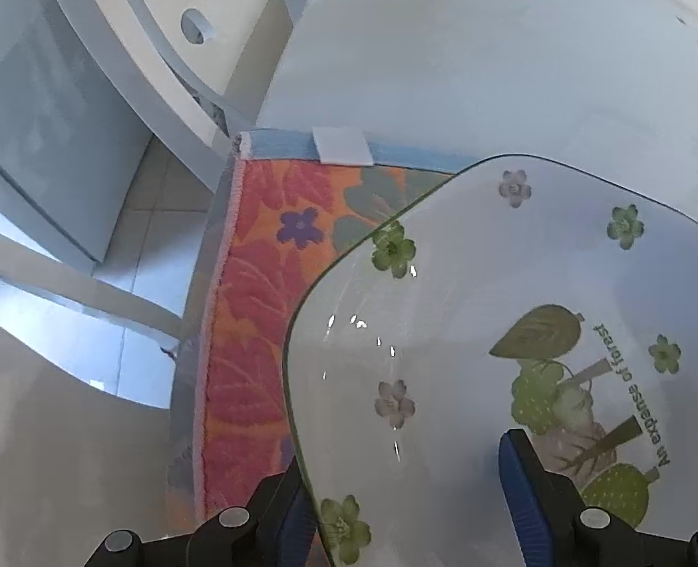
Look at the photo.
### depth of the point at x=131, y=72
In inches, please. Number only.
9.6

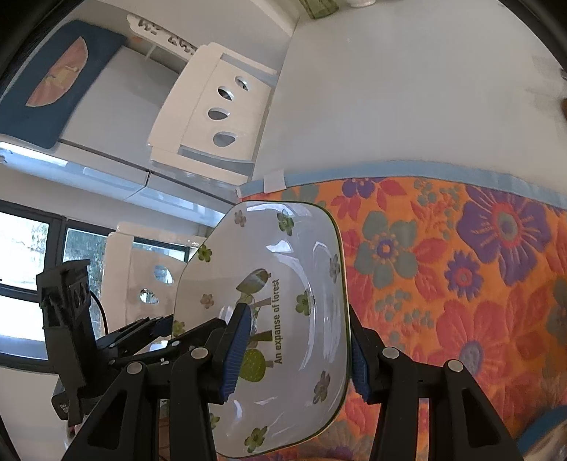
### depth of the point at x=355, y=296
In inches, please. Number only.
8.3

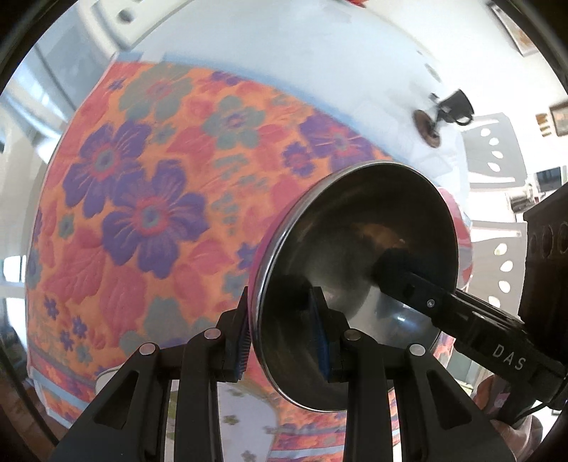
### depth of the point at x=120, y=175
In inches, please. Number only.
6.8

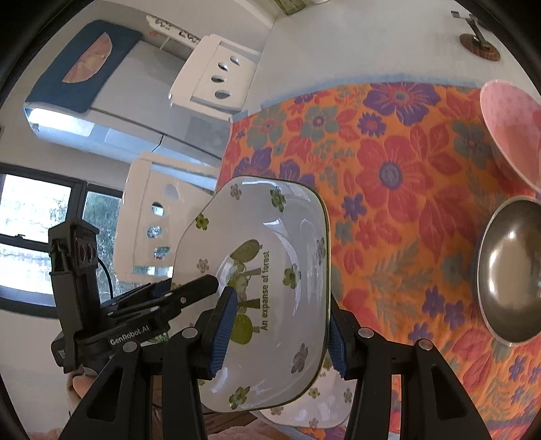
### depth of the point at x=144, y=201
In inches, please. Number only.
19.0

